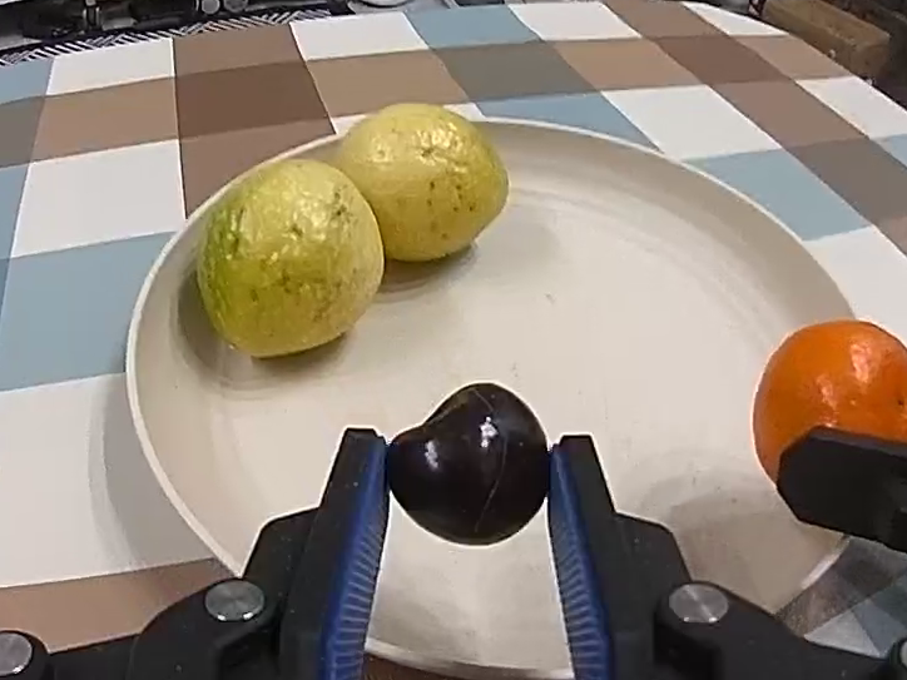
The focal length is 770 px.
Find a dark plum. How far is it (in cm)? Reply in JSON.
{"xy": [471, 473], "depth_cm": 11.2}
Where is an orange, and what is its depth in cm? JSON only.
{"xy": [853, 377], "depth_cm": 13.4}
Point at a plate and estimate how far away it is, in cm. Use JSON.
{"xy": [630, 292], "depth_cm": 23.9}
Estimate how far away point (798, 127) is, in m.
0.356
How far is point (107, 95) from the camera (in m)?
0.330
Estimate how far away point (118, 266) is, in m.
0.237
